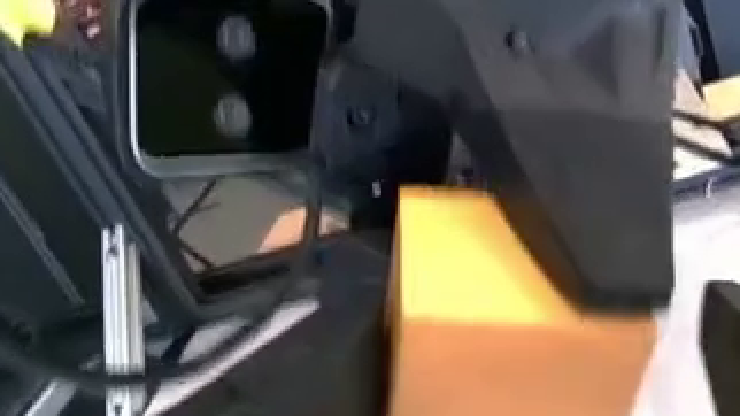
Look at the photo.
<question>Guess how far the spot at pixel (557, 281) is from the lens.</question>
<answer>9.1 cm.</answer>
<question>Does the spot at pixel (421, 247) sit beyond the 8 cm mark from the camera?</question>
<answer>Yes.</answer>
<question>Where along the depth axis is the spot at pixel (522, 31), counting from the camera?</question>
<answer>12.1 cm.</answer>
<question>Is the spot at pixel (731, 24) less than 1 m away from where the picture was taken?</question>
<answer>No.</answer>
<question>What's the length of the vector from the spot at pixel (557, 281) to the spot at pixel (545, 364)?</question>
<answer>1.0 cm.</answer>
